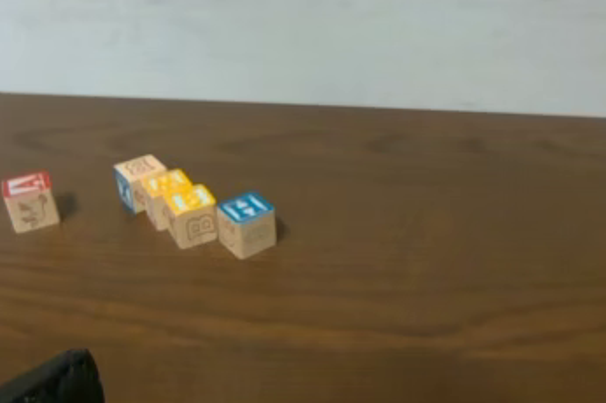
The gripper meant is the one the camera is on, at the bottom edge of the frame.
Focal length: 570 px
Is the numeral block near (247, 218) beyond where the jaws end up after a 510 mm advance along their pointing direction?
no
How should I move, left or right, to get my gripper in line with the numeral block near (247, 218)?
left
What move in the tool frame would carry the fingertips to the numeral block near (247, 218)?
82 mm to the left / 103 mm down / 259 mm forward
